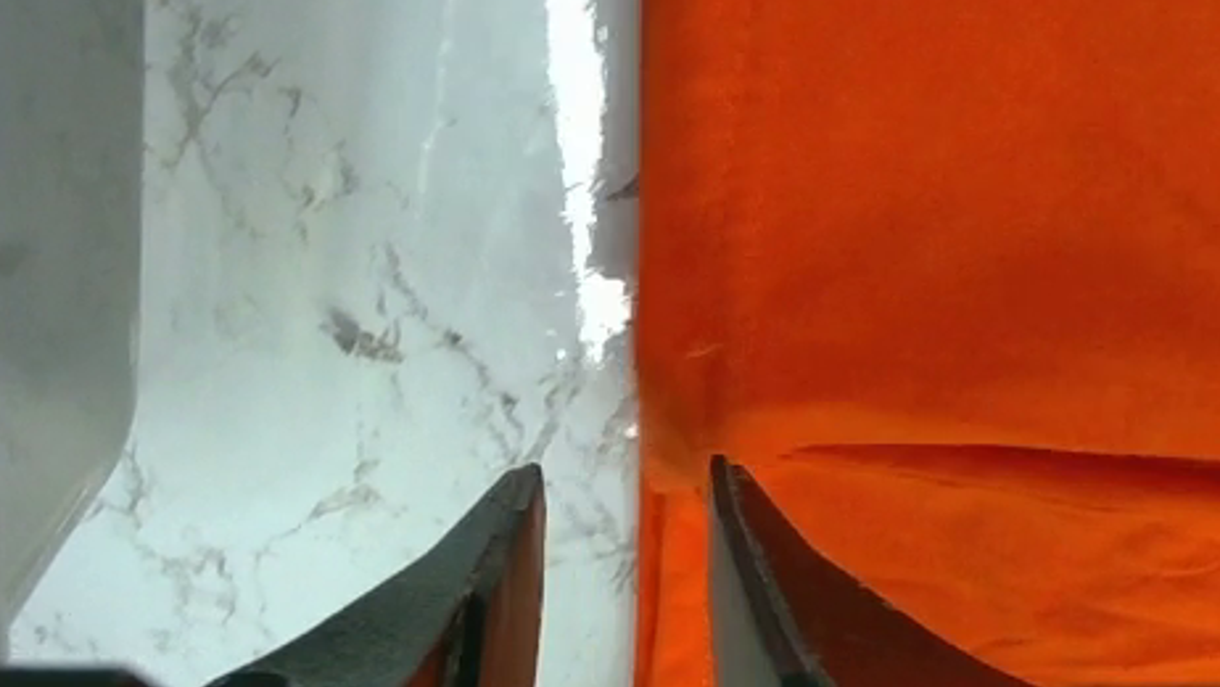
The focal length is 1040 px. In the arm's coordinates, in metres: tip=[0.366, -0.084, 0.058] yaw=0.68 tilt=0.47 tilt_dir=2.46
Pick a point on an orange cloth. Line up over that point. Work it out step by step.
Orange cloth: at (1054, 83)
Spot straight below the gripper: (645, 386)
Error right in the picture ≈ 0.063 m
Error up in the picture ≈ 0.052 m
Picture right, in the arm's axes = (cos(yaw), sin(yaw)) = (cos(0.68), sin(0.68)) = (0.778, 0.629)
Picture up, in the arm's axes = (-sin(yaw), cos(yaw)) = (-0.629, 0.778)
Move = error right × picture right + error up × picture up = 0.063 × (0.778, 0.629) + 0.052 × (-0.629, 0.778) = (0.016, 0.080) m
New position = tip + move = (0.366, -0.084) + (0.016, 0.080) = (0.382, -0.004) m
Distance to move = √(0.016² + 0.080²) = 0.082 m
Lined up before the move (within 0.02 m)? 0.082 ≥ 0.02, so no
